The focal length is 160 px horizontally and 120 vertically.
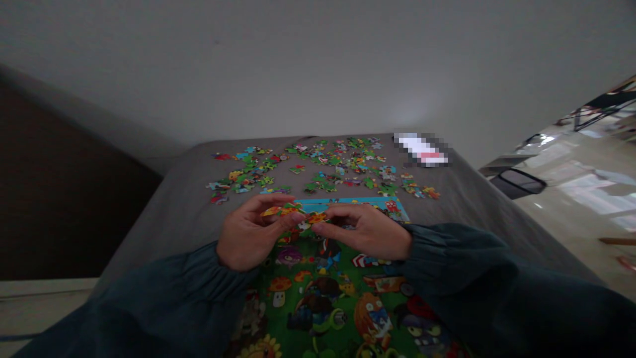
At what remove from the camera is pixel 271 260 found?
23.0cm

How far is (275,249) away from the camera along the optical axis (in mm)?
240

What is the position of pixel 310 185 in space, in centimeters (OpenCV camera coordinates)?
(-2.5, 1.5, 33.7)

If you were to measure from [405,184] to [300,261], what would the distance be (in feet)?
0.94

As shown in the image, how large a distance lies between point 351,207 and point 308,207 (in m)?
0.12

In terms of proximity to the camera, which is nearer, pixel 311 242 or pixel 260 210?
pixel 260 210

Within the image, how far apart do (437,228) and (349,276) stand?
0.477ft

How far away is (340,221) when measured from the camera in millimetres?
239

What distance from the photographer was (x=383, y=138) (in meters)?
0.47

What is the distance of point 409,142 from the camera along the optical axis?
0.46m

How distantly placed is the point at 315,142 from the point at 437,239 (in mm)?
378

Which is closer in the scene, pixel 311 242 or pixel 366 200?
pixel 311 242

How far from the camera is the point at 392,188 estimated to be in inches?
13.44

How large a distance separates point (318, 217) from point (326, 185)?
0.15 m

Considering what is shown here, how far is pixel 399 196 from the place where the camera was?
12.93 inches

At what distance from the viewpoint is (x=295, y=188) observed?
1.081 ft

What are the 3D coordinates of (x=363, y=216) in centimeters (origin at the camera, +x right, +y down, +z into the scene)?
(4.7, 5.7, 18.4)

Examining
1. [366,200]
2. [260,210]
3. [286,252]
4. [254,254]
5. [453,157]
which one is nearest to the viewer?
[254,254]

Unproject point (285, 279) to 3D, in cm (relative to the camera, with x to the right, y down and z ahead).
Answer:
(-5.1, 17.8, 21.4)

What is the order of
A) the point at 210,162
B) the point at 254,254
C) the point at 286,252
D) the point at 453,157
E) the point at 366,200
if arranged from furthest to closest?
the point at 453,157 > the point at 210,162 > the point at 366,200 > the point at 286,252 > the point at 254,254

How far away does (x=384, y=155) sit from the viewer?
0.42 meters

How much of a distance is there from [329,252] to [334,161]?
0.25 metres

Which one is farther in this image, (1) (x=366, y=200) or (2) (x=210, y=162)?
(2) (x=210, y=162)
